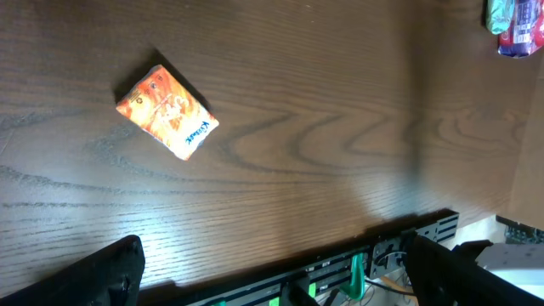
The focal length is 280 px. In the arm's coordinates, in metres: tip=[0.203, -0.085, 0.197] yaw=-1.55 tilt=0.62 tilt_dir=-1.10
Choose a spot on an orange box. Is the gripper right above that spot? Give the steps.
Orange box: pixel (159, 105)
Going straight down, the gripper lands at: (155, 151)
Gap right in the image ≈ 0.000 m
Gap up in the image ≈ 0.045 m
Image right, in the arm's axes = (cos(yaw), sin(yaw)) = (cos(-1.55), sin(-1.55)) = (0.021, -1.000)
Image up, in the arm's axes = (-sin(yaw), cos(yaw)) = (1.000, 0.021)
Move = gap right · image right + gap up · image up = 0.000 · (0.021, -1.000) + 0.045 · (1.000, 0.021) = (0.045, 0.001) m
Goal = tip + move = (0.203, -0.085) + (0.045, 0.001) = (0.248, -0.084) m
Distance to move = √(0.045² + 0.001²) = 0.045 m
Lined up (within 0.02 m)? 0.045 ≥ 0.02, so no
